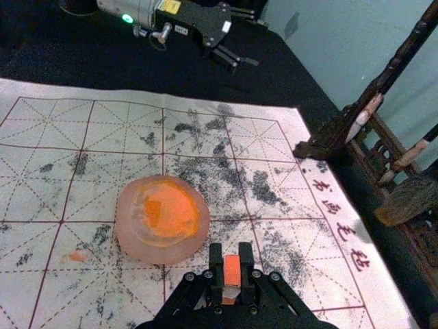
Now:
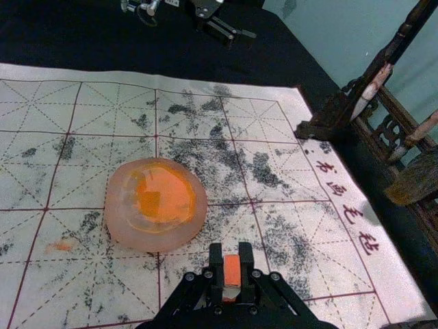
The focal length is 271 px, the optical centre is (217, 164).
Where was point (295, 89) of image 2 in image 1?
[295, 109]
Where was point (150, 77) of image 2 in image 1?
[157, 97]
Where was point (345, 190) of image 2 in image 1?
[339, 208]
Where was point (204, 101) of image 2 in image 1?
[208, 120]
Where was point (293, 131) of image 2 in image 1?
[292, 151]
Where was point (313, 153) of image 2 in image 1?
[310, 172]
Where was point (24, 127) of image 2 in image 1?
[41, 143]
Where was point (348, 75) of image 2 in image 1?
[346, 96]
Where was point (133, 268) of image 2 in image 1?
[140, 278]
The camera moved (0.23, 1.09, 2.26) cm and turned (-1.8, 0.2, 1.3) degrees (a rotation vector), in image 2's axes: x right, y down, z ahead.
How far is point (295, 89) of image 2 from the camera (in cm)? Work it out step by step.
In image 1: (295, 109)
Lens distortion: small
With the camera's turn undone = (295, 109) rotated by (1.8, -0.2, -1.3) degrees = (293, 98)
Shift in y = 98 - 89 = 9 px, too small to triangulate
Depth ≈ 48.6 cm
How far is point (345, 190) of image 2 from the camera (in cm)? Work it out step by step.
In image 1: (339, 208)
Lens distortion: small
With the camera's turn undone = (339, 208) rotated by (1.8, -0.2, -1.3) degrees = (338, 196)
Shift in x = 338 - 345 = -7 px, too small to triangulate
Depth ≈ 33.3 cm
